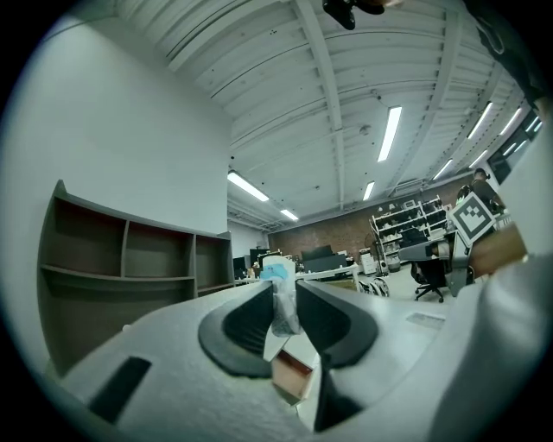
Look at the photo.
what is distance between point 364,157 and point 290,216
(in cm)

271.5 cm.

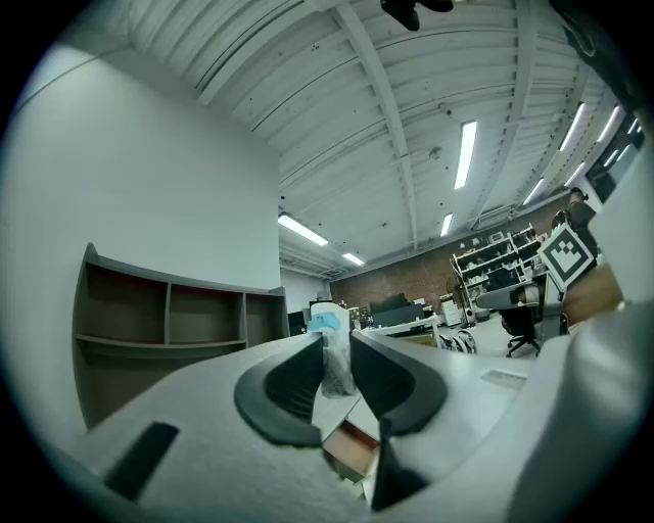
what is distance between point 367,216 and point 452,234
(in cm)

357.5 cm.

